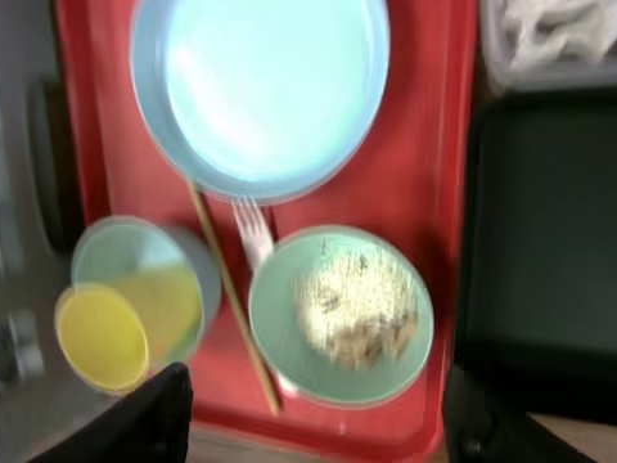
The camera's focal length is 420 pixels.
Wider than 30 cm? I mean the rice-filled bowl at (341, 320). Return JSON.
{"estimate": false}
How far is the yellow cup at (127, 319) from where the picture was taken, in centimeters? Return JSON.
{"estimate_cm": 27.8}
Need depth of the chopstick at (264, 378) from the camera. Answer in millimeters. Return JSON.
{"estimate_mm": 342}
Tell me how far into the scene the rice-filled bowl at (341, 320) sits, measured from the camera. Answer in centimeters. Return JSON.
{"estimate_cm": 30.2}
